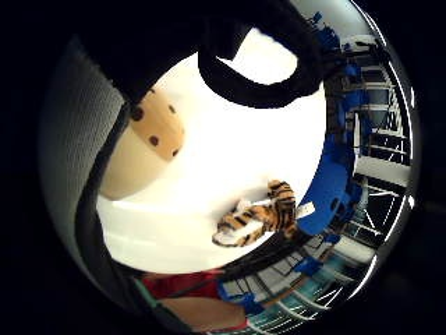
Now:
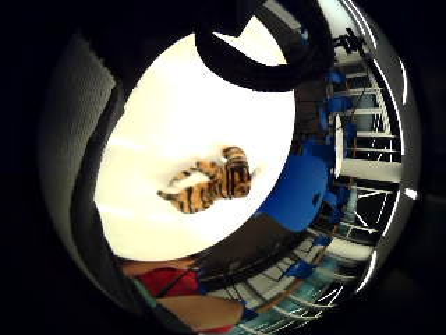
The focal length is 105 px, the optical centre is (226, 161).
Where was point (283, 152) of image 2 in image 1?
[314, 167]
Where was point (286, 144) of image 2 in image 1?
[317, 158]
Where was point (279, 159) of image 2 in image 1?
[310, 175]
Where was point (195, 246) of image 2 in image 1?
[229, 259]
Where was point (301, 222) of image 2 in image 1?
[318, 227]
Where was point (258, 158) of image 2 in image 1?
[294, 179]
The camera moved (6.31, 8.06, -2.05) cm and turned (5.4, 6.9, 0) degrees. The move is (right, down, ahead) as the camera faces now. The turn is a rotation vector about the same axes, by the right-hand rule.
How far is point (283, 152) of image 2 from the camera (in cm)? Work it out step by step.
Match in image 1: (314, 167)
Lens distortion: too large to triangulate
Depth by eye ≈ 34.5 cm
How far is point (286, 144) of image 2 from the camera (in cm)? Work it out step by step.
Match in image 1: (317, 158)
Lens distortion: too large to triangulate
Depth by eye ≈ 34.6 cm
